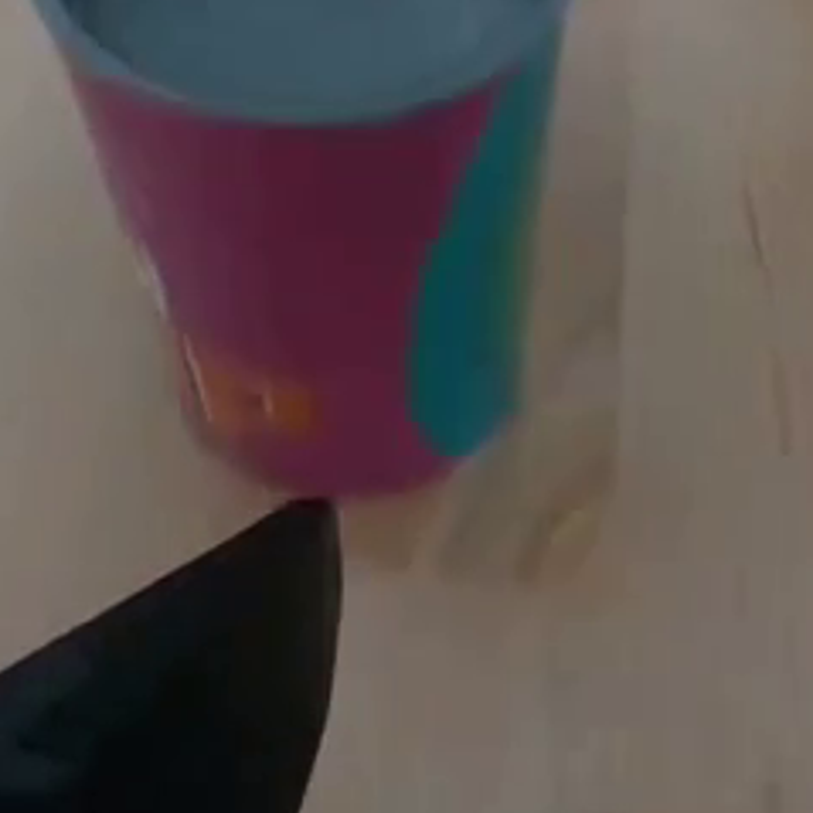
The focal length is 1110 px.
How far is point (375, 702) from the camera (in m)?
0.169
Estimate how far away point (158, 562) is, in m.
0.177
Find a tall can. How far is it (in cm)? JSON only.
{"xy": [297, 124], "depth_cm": 11.9}
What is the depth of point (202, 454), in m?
0.188
